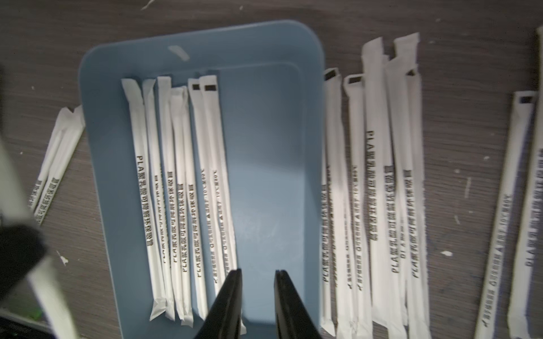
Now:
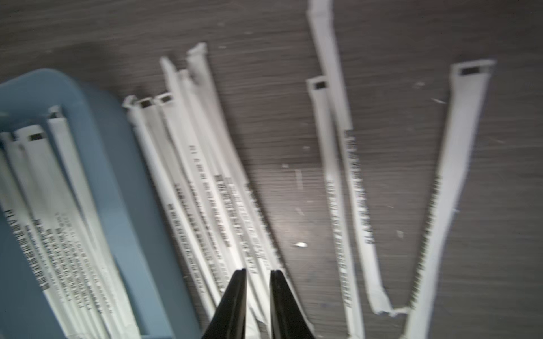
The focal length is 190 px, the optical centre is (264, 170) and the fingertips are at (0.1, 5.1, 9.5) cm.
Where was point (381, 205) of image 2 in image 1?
out of view
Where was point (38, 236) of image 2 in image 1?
[163, 188]
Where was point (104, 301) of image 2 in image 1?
[225, 271]
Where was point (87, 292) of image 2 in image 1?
[202, 258]
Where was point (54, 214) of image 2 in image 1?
[201, 170]
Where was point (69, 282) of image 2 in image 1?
[181, 243]
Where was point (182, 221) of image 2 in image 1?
[333, 205]
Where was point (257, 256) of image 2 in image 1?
[402, 256]
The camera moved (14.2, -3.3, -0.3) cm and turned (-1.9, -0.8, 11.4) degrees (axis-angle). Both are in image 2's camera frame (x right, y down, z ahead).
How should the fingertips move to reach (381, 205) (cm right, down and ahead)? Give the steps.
Same point in image 1: out of view, so can't triangulate
Depth ≈ 15.4 cm
Right of the camera ≈ 9.5 cm
Down from the camera ≈ 2.6 cm
Offset = (right, down, depth) − fingertips = (9.5, 2.6, 15.4) − (0.1, 5.1, 9.5) = (9.4, -2.5, 5.9) cm
Between the fingers? no
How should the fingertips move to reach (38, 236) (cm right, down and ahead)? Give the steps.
Same point in image 1: (163, 188)
Lens distortion: small
Corrected for the turn = (163, 188) rotated by (1.9, 0.8, -11.4) degrees = (172, 201)
Disparity in x = 172 − 38 = 134 px
Pixels from centre = 172 − 264 = -92 px
Depth = (focal length × move right − pixels from centre × move ahead) ÷ disparity = (190 × 14.2 − (-92) × (-0.3)) ÷ 134 = (2698 − 27.6) ÷ 134 = 2670.4 ÷ 134 = 19.9 cm
Right of the camera ≈ -23.7 cm
Down from the camera ≈ 6.4 cm
Offset = (right, down, depth) − fingertips = (-23.7, 6.4, 19.9) − (0.1, 5.1, 9.5) = (-23.8, 1.3, 10.4) cm
Between the fingers? no
